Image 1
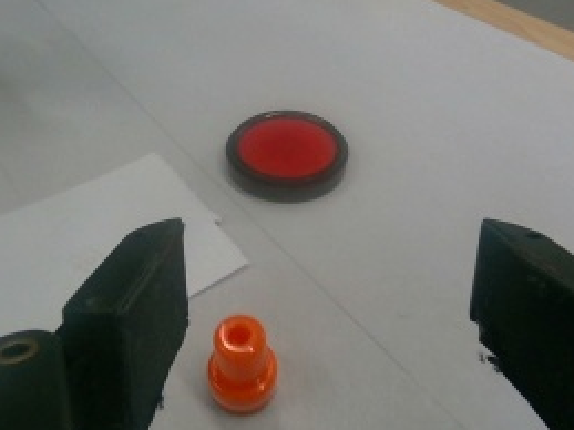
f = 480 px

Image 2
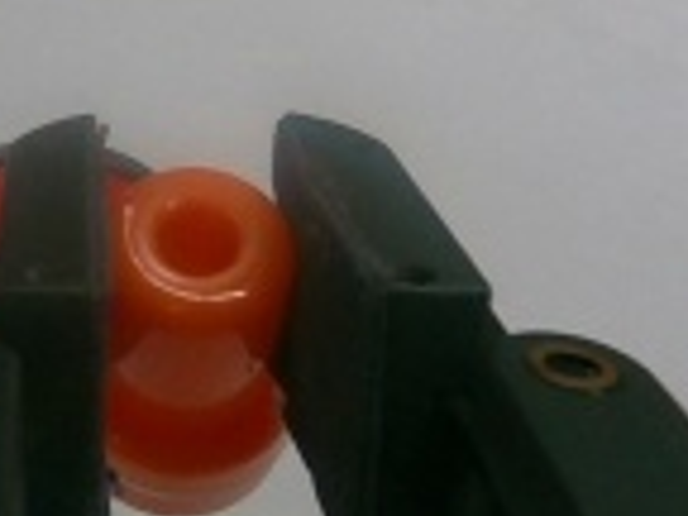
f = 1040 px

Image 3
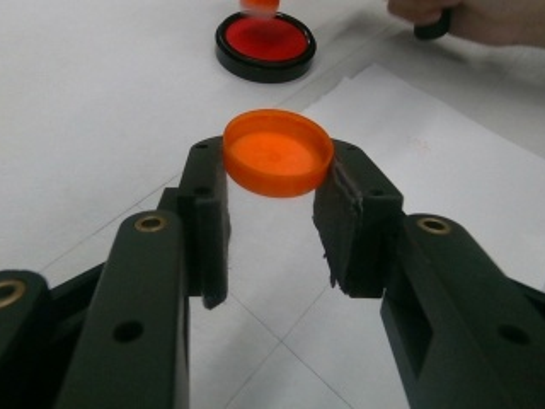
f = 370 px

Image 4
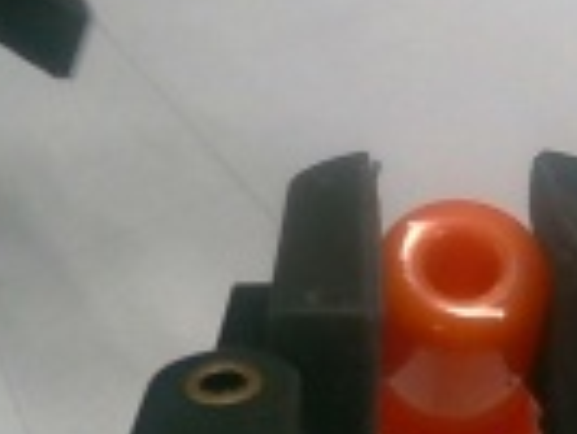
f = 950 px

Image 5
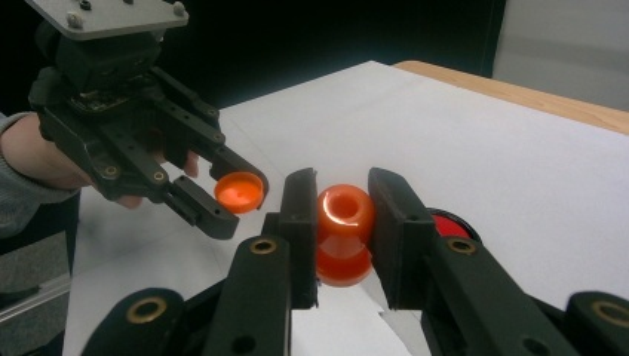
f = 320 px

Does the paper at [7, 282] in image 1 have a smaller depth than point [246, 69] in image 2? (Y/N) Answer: Y
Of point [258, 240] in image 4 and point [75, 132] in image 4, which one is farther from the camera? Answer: point [75, 132] in image 4
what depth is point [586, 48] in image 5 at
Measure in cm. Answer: about 128.2 centimeters
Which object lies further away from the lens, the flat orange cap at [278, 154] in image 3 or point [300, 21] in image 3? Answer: point [300, 21] in image 3
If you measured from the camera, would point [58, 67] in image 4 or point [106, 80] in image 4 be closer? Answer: point [58, 67] in image 4
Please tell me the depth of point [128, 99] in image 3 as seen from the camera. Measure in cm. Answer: about 21.6 centimeters
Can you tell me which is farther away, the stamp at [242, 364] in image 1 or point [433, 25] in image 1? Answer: point [433, 25] in image 1
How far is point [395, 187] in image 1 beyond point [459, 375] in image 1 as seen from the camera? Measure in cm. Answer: about 7.8 centimeters
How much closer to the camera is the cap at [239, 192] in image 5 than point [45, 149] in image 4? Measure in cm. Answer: 18.4 centimeters
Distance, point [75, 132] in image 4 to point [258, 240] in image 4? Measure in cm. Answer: about 10.7 centimeters
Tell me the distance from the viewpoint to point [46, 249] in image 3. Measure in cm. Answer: about 15.5 centimeters
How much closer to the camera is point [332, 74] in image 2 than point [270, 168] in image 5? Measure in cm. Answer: 6.8 centimeters
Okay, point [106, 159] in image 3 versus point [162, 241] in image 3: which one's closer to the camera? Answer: point [162, 241] in image 3
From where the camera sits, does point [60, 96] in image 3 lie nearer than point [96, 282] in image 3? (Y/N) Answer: N
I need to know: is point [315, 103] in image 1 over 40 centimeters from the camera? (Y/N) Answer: N
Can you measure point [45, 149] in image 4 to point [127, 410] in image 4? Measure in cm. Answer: about 14.3 centimeters
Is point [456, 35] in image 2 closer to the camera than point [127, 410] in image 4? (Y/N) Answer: N
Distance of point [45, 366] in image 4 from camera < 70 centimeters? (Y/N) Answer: Y
